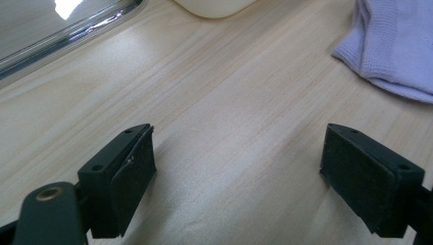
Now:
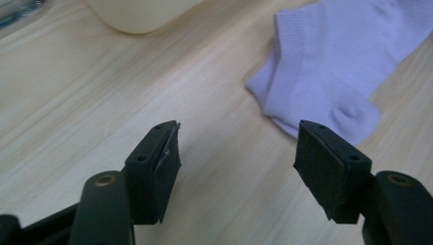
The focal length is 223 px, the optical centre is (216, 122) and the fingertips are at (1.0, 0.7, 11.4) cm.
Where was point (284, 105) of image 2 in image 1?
[386, 65]
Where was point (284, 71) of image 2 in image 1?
[378, 32]
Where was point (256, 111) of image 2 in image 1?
[350, 77]
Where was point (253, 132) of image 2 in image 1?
[352, 96]
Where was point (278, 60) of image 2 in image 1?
[367, 23]
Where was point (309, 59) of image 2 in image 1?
[405, 19]
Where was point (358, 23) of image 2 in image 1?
out of view
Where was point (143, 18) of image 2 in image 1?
[221, 2]
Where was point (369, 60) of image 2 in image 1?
out of view
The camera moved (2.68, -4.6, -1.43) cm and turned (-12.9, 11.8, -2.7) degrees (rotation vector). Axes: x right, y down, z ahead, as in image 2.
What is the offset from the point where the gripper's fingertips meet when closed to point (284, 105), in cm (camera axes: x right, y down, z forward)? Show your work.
Same point in image 1: (386, 65)
Lens distortion: small
With the camera's turn undone = (386, 65) rotated by (12.9, -11.8, 2.7) degrees = (335, 25)
Shift in y = 25 − 105 = -80 px
Pixels from centre = 25 − 122 = -97 px
Depth = (focal length × move down − pixels from centre × move ahead) / shift = (223 × (-4.6) − (-97) × (-1.43)) / (-80) = (-1025.8 − 138.71) / (-80) = -1164.51 / (-80) = 14.6 cm
Right of the camera = (x − centre x) × depth / focal length = (284 − 216) × 14.6 / 223 = 4.5 cm
Down from the camera = (y − centre y) × depth / focal length = (105 − 122) × 14.6 / 223 = -1.1 cm
Offset = (right, down, depth) − fingertips = (4.5, -1.1, 14.6) − (1.0, 0.7, 11.4) = (3.5, -1.8, 3.2) cm
If I closed now, would that point be between the fingertips? no
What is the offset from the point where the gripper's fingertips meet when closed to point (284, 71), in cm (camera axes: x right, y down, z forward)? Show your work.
Same point in image 1: (378, 32)
Lens distortion: small
With the camera's turn undone = (378, 32) rotated by (12.9, -11.8, 2.7) degrees = (335, -10)
Shift in y = -10 − 71 = -81 px
Pixels from centre = -10 − 122 = -132 px
Depth = (focal length × move down − pixels from centre × move ahead) / shift = (223 × (-4.6) − (-132) × (-1.43)) / (-81) = (-1025.8 − 188.76) / (-81) = -1214.56 / (-81) = 15.0 cm
Right of the camera = (x − centre x) × depth / focal length = (284 − 216) × 15.0 / 223 = 4.6 cm
Down from the camera = (y − centre y) × depth / focal length = (71 − 122) × 15.0 / 223 = -3.4 cm
Offset = (right, down, depth) − fingertips = (4.6, -3.4, 15.0) − (1.0, 0.7, 11.4) = (3.6, -4.1, 3.6) cm
If I closed now, would that point be between the fingertips? no
